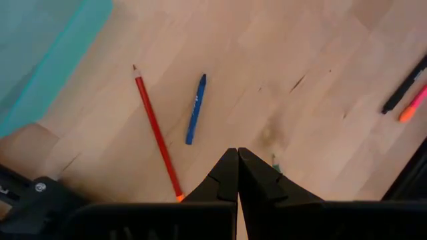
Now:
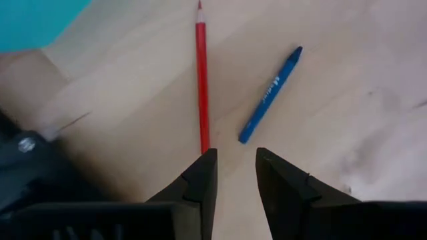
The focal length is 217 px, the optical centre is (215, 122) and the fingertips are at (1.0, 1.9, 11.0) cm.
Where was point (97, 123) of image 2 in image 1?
[86, 159]
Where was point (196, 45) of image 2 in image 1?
[139, 91]
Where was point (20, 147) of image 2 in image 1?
[37, 188]
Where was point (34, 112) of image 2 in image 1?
[38, 165]
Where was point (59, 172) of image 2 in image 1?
[65, 204]
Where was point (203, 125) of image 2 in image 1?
[159, 140]
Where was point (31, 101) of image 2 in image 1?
[35, 159]
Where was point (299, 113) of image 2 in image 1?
[219, 114]
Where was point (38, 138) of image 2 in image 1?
[47, 180]
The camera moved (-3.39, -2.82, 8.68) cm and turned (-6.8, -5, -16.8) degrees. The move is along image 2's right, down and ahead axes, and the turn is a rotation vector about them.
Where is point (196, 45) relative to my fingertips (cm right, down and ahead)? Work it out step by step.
In image 1: (139, 91)
Lens distortion: small
With the camera's turn undone = (139, 91) rotated by (6.8, 5, 16.8) degrees = (173, 47)
Parallax in x = 173 − 196 = -23 px
Pixels from centre = 173 − 215 = -42 px
Depth = (focal length × move right − pixels from centre × move ahead) / parallax = (217 × (-3.39) − (-42) × 8.68) / (-23) = (-735.63 − (-364.56)) / (-23) = -371.07 / (-23) = 16.1 cm
Right of the camera = (x − centre x) × depth / focal length = (196 − 215) × 16.1 / 217 = -1.4 cm
Down from the camera = (y − centre y) × depth / focal length = (45 − 122) × 16.1 / 217 = -5.7 cm
From the fingertips = (right, down, depth) − fingertips = (-1.4, -5.7, 16.1) − (1.0, 1.9, 11.0) = (-2.4, -7.6, 5.1) cm
Between the fingers? no
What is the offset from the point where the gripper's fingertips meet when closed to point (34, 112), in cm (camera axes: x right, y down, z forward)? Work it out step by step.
In image 1: (38, 165)
Lens distortion: small
With the camera's turn undone = (38, 165) rotated by (6.8, 5, 16.8) degrees = (67, 91)
Parallax in x = 67 − 34 = 33 px
Pixels from centre = 67 − 215 = -148 px
Depth = (focal length × move right − pixels from centre × move ahead) / parallax = (217 × (-3.39) − (-148) × 8.68) / 33 = (-735.63 − (-1284.64)) / 33 = 549.01 / 33 = 16.6 cm
Right of the camera ≈ -14.1 cm
Down from the camera ≈ -0.8 cm
From the fingertips = (right, down, depth) − fingertips = (-14.1, -0.8, 16.6) − (1.0, 1.9, 11.0) = (-15.1, -2.7, 5.6) cm
Between the fingers? no
